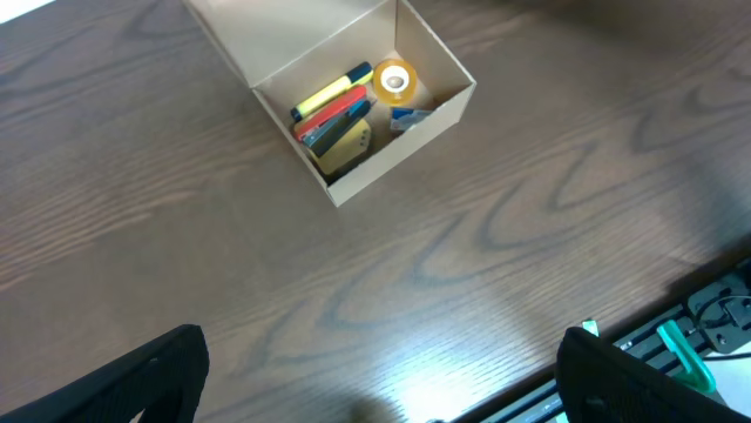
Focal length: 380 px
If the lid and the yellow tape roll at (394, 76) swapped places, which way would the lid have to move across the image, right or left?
Right.

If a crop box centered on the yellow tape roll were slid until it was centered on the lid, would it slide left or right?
Left.

